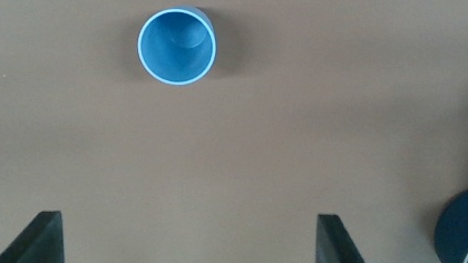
Counting only the direction the gripper points, the blue cup seen at (176, 40) is ahead of the jaw tips by 381 mm.
To line the gripper up with the blue cup seen at (176, 40), it should move 42 mm left and 49 mm up.
